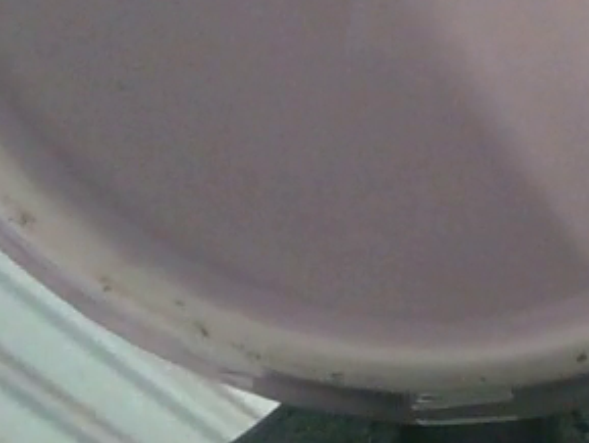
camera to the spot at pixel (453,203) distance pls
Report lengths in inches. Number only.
3.4
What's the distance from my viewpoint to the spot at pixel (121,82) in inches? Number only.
3.6
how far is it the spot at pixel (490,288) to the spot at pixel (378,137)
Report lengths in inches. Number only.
0.7
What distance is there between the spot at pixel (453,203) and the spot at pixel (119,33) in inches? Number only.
1.4
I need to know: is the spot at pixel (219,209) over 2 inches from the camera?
Yes
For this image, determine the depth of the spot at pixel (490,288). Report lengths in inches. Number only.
3.4
